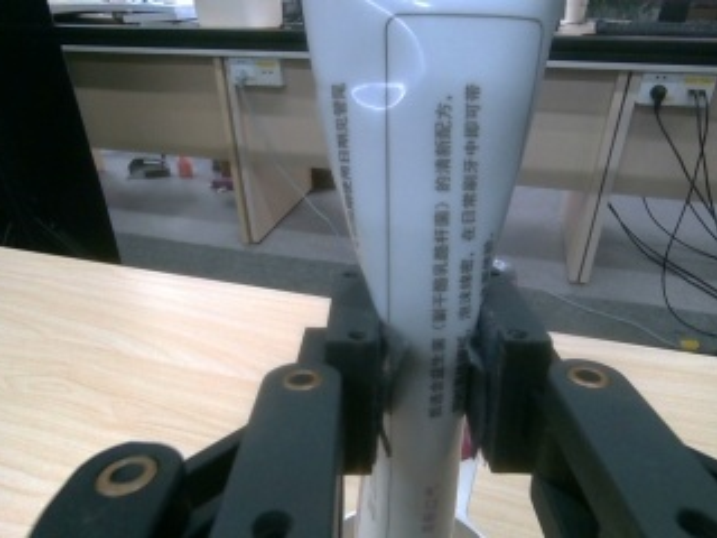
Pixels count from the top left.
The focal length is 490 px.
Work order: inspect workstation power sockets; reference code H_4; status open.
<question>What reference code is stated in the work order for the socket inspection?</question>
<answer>The reference code stated in the work order is H_4.</answer>
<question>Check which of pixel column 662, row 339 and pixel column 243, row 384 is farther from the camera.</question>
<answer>pixel column 662, row 339</answer>
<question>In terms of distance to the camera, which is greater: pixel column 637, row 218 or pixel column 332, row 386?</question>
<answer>pixel column 637, row 218</answer>
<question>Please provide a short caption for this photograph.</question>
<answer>Robotic gripper holding a white tube</answer>
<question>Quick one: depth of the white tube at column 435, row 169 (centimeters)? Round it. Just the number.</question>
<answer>7</answer>
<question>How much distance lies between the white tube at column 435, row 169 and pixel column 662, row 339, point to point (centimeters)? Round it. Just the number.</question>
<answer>158</answer>
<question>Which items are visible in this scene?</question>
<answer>White tube, black gripper, wooden tabletop, desks, power sockets, cables</answer>
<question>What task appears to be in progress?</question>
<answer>Grasping a white tube above a table</answer>
